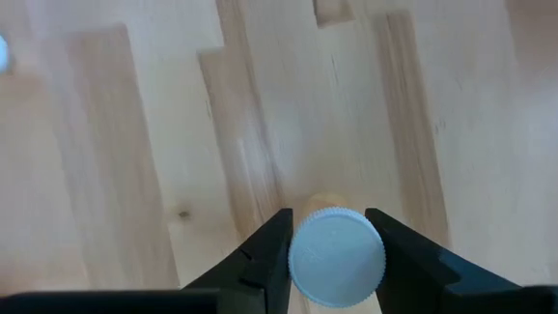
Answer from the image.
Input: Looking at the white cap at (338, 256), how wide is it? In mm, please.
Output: 25 millimeters
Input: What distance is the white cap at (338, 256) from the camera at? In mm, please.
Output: 81 millimeters
